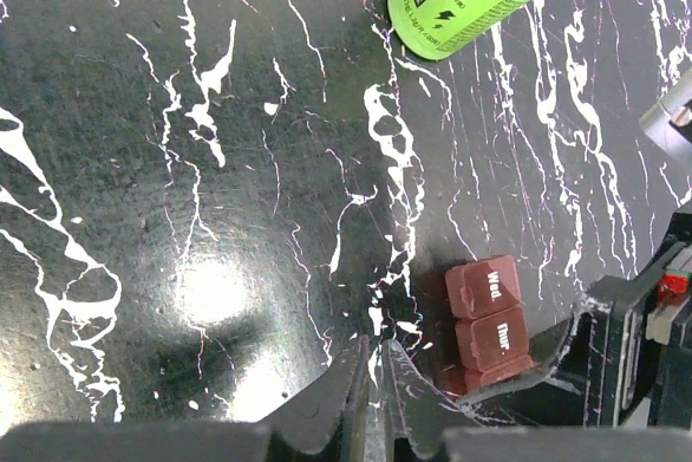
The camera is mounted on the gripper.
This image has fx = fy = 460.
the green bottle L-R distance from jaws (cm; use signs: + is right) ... 2.8
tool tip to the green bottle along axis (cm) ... 16.1
